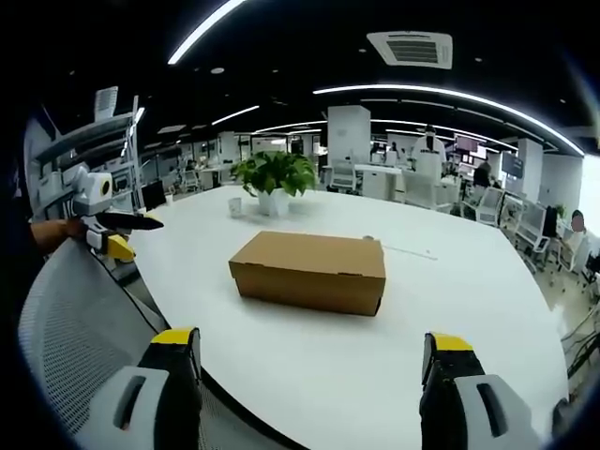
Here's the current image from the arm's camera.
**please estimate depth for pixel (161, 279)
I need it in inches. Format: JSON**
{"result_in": 17.5}

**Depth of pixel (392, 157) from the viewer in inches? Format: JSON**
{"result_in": 192.3}

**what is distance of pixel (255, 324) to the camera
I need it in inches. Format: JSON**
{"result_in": 13.2}

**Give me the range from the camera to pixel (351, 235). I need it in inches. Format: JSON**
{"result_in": 26.8}

